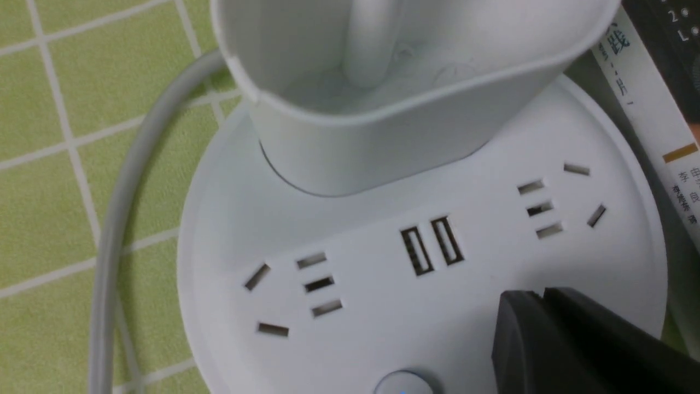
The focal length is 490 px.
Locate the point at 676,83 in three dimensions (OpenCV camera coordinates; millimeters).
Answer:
(88, -33, 135)

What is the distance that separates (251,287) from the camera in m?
0.12

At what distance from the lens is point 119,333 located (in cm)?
14.8

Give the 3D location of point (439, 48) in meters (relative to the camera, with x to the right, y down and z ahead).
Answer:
(0.025, -0.044, 0.141)

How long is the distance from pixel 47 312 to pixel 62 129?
0.189 ft

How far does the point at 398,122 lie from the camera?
8.3 centimetres

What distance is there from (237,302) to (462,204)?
64 millimetres

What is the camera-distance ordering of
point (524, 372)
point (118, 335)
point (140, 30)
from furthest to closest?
point (140, 30) > point (118, 335) > point (524, 372)

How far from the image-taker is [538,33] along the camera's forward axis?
11.3 cm

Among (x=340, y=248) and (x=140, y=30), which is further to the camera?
(x=140, y=30)

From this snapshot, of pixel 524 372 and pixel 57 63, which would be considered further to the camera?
pixel 57 63

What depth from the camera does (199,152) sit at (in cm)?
16.0

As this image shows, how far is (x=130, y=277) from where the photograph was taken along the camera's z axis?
151 millimetres

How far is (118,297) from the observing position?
15.0 centimetres

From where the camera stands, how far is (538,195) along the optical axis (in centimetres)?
13.4

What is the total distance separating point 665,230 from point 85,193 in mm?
183

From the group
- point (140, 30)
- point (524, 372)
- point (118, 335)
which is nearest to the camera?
point (524, 372)

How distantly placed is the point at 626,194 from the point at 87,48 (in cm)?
17.3

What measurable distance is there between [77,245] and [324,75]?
0.09 meters

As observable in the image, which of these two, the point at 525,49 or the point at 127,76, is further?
the point at 127,76

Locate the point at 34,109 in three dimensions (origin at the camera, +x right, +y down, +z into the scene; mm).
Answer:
(-102, -30, 160)

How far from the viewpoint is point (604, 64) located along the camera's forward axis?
0.15m

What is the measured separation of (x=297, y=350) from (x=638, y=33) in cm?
12.5
